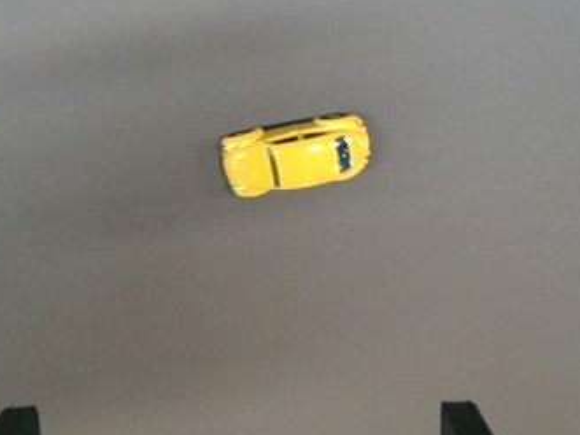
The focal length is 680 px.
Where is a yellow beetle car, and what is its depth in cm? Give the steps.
Pixel: (312, 151)
Opposite edges: (225, 168), (368, 140)
Apparent span = √((368 − 225)² + (168 − 140)²) = 146 px
Actual span ≈ 10.5 cm
Depth = focal length × actual span ÷ apparent span = 680 × 10.5 ÷ 146 = 48.9 cm
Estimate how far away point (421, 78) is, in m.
0.492
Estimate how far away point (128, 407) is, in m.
0.583
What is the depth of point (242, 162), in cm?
48.9
